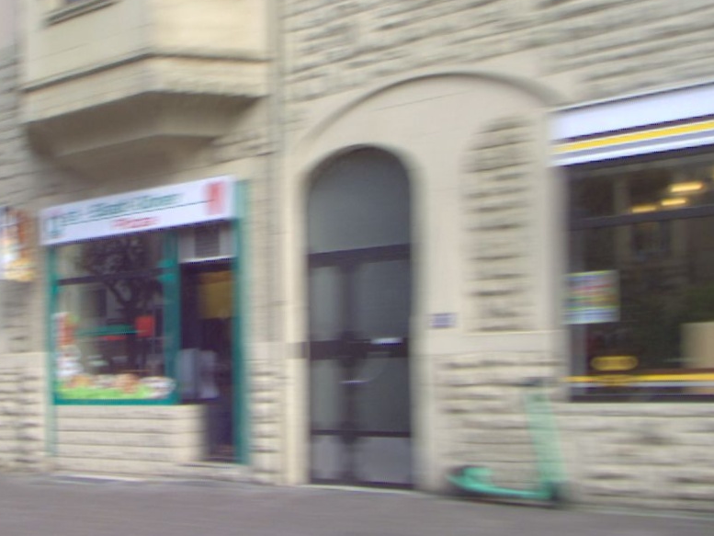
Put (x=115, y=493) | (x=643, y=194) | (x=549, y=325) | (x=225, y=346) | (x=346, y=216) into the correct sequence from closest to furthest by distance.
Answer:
(x=549, y=325) → (x=115, y=493) → (x=346, y=216) → (x=643, y=194) → (x=225, y=346)

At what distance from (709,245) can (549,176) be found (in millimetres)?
5489

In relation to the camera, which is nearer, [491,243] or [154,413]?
[491,243]

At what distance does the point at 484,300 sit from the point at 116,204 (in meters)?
4.75

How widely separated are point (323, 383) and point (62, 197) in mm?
4440

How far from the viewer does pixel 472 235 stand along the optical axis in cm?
958

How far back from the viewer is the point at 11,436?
12035 millimetres

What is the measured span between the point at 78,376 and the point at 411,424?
4530mm

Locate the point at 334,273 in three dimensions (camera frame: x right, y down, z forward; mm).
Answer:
(-262, 55, 10427)

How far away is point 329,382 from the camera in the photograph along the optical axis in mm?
10387

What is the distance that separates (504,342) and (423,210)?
1.54 metres

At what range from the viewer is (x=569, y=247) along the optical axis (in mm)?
9159

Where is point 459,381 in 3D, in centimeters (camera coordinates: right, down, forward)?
(100, 110, 942)

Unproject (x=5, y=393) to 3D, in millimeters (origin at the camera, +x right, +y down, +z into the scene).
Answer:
(-4965, 1652, 12140)

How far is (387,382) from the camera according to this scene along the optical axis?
10.0 metres

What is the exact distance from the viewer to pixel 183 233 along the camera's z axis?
11.1 metres

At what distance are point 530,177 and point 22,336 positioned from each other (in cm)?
702

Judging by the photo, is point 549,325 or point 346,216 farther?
point 346,216

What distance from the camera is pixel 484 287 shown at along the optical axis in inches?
373

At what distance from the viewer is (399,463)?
988 centimetres

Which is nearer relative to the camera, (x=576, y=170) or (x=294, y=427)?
(x=576, y=170)

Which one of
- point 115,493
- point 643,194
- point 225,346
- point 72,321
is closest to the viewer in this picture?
point 115,493

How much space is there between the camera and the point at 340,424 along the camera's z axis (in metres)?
10.2
